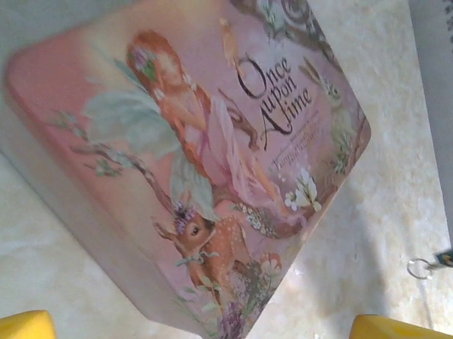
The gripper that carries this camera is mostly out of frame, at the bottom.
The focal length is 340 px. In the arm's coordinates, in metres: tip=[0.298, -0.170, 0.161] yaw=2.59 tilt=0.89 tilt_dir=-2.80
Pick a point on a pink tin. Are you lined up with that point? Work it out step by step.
Pink tin: pixel (189, 171)
Going straight down, the gripper lands at: (55, 298)
Offset right in the picture: about 0.039 m
Offset up in the picture: about 0.069 m
Picture right, in the arm's axes = (cos(yaw), sin(yaw)) = (cos(2.59), sin(2.59)) = (-0.852, 0.524)
Picture up, in the arm's axes = (-sin(yaw), cos(yaw)) = (-0.524, -0.852)
Move = offset right * picture right + offset up * picture up = 0.039 * (-0.852, 0.524) + 0.069 * (-0.524, -0.852) = (-0.069, -0.038) m
Goal = tip + move = (0.298, -0.170) + (-0.069, -0.038) = (0.229, -0.208) m
Length of the move = sqrt((-0.069)^2 + (-0.038)^2) = 0.079 m
Lined up (within 0.02 m)? 0.079 >= 0.02, so no
